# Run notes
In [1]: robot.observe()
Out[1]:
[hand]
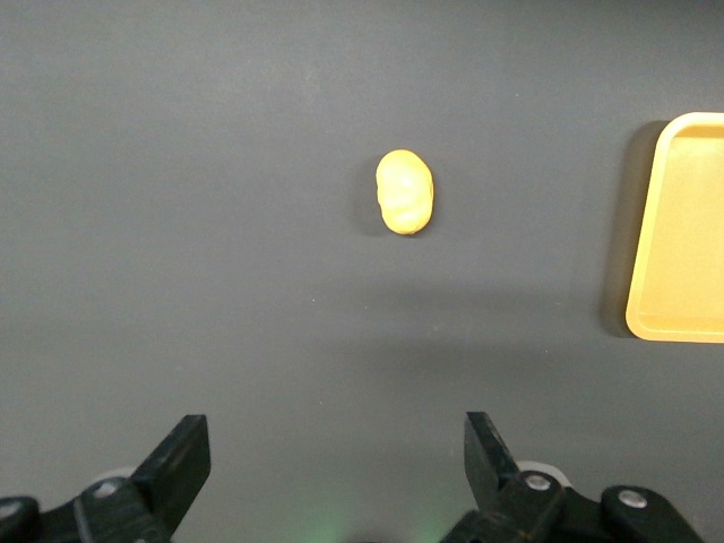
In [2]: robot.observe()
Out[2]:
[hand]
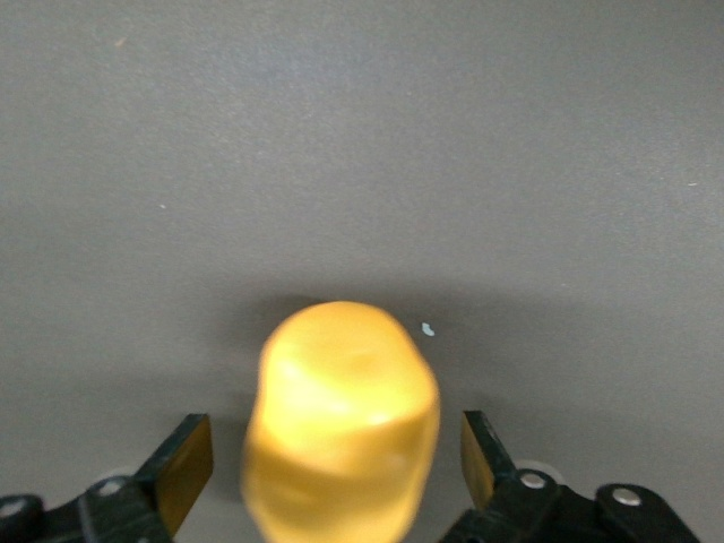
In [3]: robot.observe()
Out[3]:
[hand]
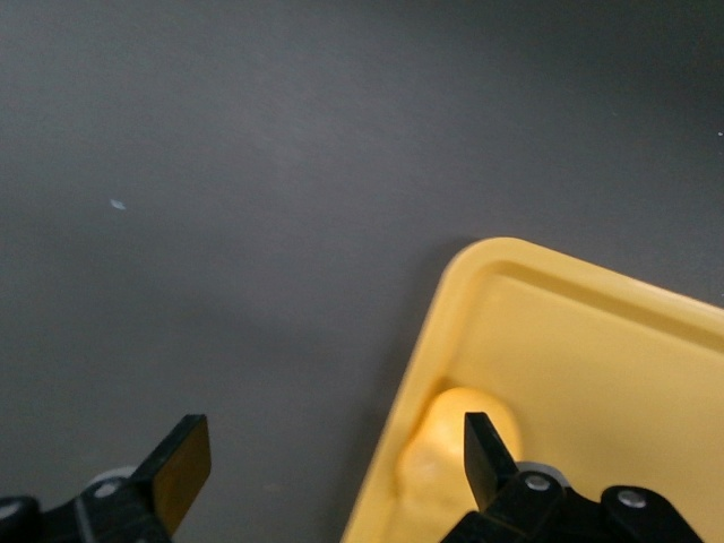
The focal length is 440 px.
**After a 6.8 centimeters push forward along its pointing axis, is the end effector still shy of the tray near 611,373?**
Yes

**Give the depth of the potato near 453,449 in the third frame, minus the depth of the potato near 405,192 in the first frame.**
-21.2 centimeters

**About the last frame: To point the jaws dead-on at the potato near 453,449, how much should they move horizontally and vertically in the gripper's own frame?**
6.2 centimeters to the right; 4.9 centimeters down

